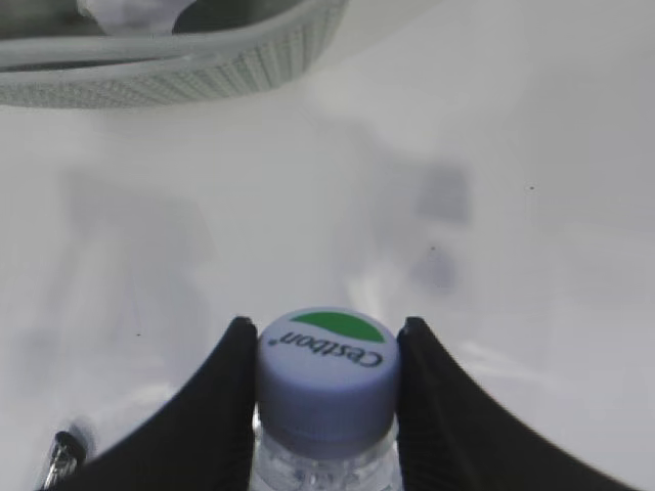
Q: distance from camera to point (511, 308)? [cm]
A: 20.1 cm
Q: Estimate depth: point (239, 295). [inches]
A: 7.9 in
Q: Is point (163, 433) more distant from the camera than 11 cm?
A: No
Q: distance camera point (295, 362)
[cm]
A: 9.7 cm
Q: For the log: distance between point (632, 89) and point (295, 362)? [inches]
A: 7.1 in
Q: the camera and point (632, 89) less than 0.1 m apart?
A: No
